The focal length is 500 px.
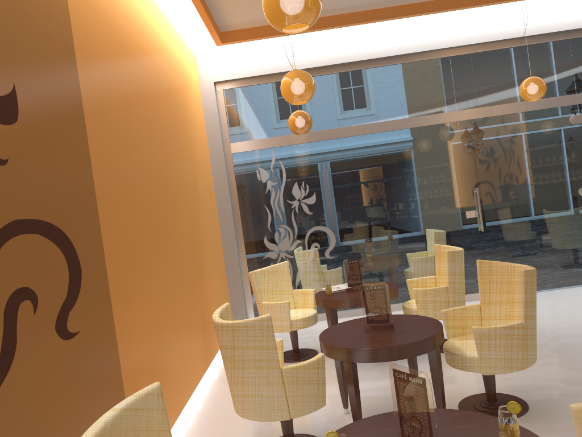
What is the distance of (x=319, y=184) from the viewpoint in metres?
7.05

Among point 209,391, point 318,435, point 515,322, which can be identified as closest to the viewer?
point 515,322

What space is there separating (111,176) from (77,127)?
481 millimetres

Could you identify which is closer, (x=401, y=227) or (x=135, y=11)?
(x=135, y=11)

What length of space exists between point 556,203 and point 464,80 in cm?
213

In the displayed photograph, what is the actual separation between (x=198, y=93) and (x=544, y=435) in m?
5.51

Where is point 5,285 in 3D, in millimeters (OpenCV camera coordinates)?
(-1139, 269, 2015)

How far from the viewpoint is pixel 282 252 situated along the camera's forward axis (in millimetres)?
7091

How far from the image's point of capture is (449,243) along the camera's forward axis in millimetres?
7017

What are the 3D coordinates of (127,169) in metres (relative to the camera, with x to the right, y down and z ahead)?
(-1.17, -0.35, 3.60)

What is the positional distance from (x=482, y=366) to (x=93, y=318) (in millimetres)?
2456

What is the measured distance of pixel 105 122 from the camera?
3314mm

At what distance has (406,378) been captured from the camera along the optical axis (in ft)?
5.80

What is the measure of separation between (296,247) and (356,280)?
1.89m

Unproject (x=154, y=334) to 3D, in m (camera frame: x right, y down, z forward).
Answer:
(-1.00, 0.85, 3.71)

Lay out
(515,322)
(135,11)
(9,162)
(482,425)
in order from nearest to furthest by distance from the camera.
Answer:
1. (482,425)
2. (9,162)
3. (515,322)
4. (135,11)

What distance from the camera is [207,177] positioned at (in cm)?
661

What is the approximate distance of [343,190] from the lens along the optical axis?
705 centimetres

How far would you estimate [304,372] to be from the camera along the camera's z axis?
10.1 ft

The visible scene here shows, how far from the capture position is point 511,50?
6933 mm

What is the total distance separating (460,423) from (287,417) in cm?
132

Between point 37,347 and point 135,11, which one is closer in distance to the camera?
point 37,347
